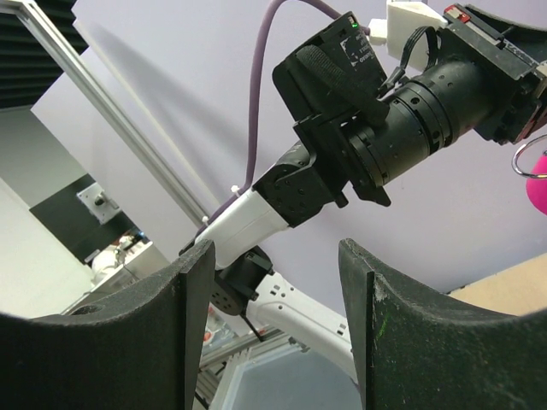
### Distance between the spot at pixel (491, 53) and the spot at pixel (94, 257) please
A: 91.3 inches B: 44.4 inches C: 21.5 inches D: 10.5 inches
B

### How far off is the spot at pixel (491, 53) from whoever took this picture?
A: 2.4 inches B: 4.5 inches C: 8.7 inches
C

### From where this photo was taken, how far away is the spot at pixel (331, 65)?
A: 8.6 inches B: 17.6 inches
A

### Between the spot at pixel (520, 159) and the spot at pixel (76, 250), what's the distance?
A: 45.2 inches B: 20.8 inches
A

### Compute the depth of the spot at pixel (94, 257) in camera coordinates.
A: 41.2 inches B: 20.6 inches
A

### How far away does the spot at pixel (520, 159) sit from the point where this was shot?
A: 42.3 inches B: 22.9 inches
B

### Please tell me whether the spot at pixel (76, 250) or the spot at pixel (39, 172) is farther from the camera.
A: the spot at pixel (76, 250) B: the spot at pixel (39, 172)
B

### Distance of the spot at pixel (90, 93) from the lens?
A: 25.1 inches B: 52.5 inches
A

